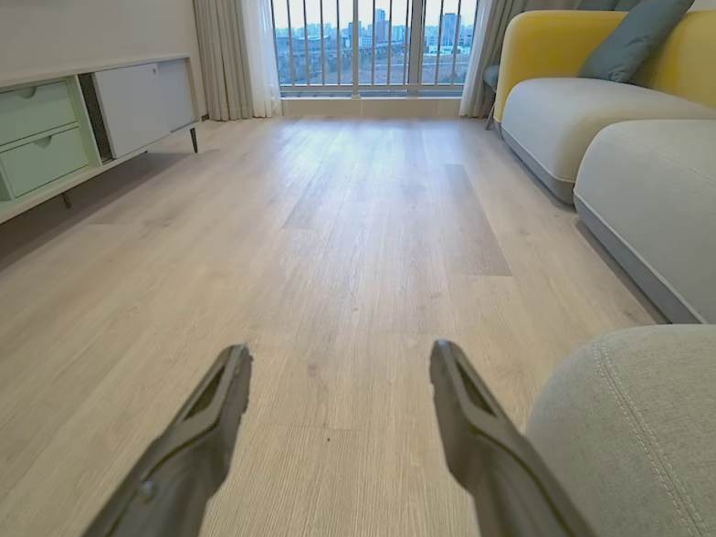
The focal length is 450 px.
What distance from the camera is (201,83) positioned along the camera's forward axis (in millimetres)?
3496

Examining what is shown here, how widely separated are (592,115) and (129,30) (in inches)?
94.38

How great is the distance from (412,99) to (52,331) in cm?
329.2

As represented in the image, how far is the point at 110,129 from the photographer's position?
177.9 centimetres

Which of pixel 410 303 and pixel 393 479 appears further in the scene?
pixel 410 303

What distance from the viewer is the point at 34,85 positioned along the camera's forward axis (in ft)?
4.621

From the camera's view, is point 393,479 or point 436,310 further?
point 436,310

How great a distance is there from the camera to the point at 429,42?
3.746 m

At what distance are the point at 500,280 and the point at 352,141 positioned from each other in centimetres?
187.4

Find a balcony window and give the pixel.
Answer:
[373, 37]

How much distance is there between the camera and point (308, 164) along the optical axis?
2425 millimetres

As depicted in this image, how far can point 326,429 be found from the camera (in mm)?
798

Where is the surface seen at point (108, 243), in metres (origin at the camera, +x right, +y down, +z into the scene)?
(-0.858, -0.085, 1.524)

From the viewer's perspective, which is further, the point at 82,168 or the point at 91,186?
the point at 91,186

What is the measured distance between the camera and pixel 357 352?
39.28 inches

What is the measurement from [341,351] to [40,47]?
1881mm

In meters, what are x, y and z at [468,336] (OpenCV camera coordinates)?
(0.252, 0.157, 1.047)

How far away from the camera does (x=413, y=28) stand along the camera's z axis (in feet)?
12.139
